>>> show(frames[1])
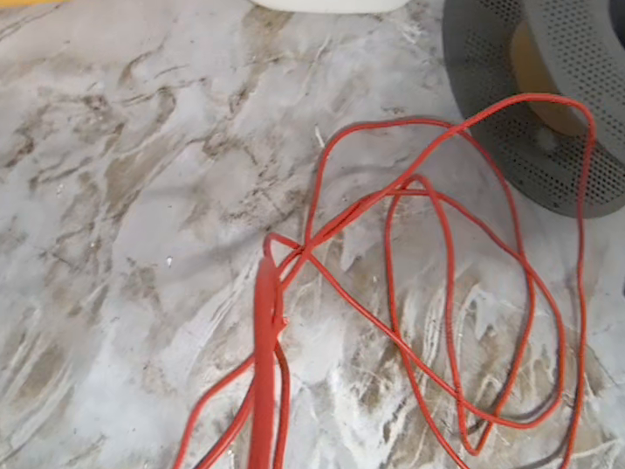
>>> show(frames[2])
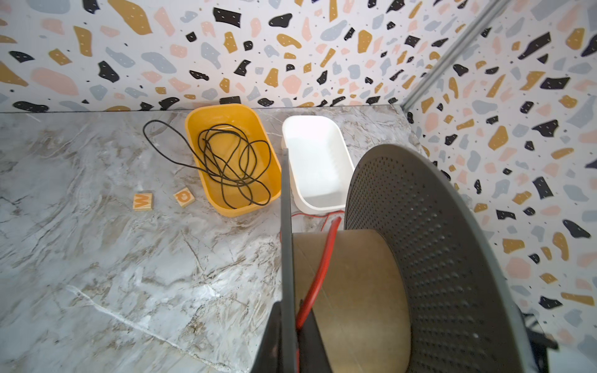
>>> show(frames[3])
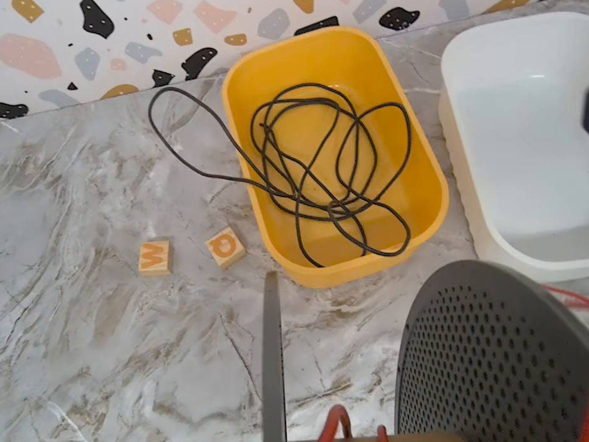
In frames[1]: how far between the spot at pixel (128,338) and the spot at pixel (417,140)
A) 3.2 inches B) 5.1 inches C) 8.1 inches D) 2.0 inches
C
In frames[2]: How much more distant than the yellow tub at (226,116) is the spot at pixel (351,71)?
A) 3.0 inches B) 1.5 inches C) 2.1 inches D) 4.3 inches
D
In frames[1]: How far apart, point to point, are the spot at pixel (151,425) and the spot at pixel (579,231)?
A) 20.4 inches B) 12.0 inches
B
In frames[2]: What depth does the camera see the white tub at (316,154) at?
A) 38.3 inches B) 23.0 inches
B
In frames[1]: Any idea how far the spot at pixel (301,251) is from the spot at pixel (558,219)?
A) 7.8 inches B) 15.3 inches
A
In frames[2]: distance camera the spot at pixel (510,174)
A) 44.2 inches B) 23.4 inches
B
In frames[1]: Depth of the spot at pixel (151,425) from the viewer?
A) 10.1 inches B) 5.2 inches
A
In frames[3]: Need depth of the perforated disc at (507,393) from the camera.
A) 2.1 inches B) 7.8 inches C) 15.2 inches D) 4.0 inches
D
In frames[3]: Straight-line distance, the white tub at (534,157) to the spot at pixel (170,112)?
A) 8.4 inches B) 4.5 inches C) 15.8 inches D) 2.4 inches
C
